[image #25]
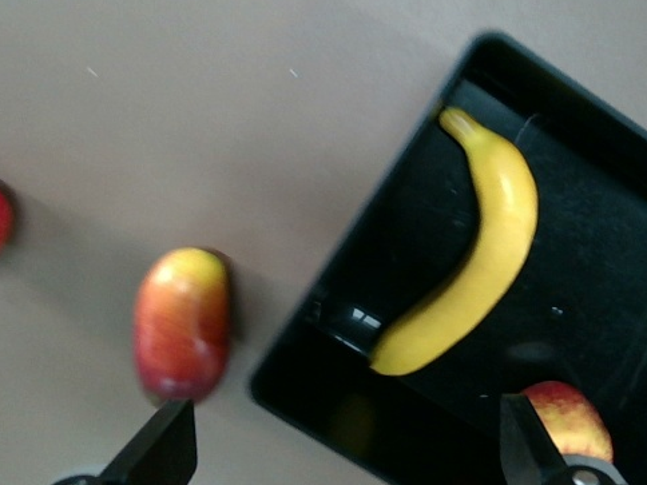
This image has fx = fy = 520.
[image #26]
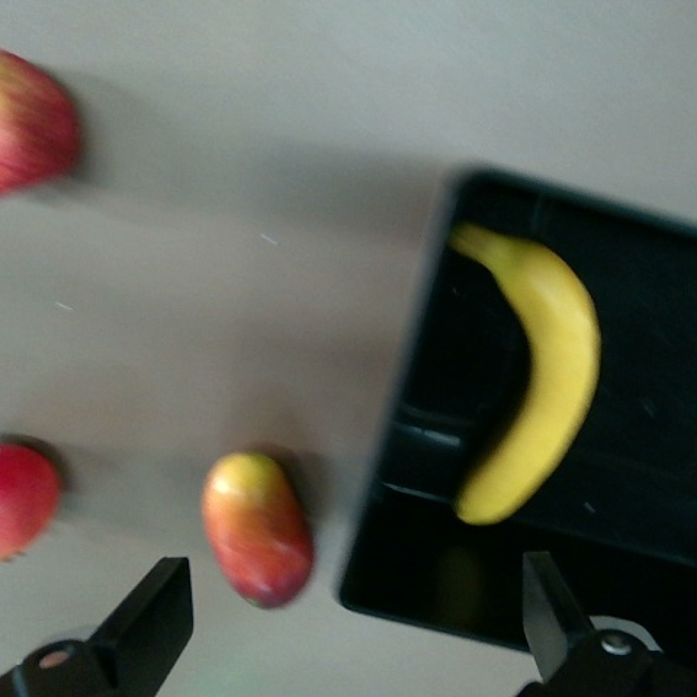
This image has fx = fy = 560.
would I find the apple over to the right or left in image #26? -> left
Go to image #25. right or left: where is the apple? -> right
